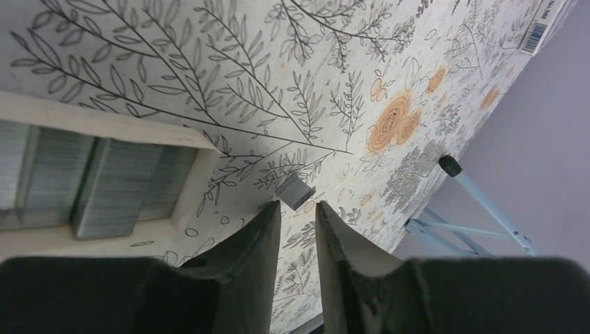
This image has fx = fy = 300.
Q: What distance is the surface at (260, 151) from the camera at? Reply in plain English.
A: It's roughly 11.9 cm from the lens.
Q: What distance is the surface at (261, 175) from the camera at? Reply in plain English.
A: It's roughly 12.9 cm from the lens.
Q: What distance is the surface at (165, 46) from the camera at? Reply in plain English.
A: It's roughly 7.2 cm from the lens.
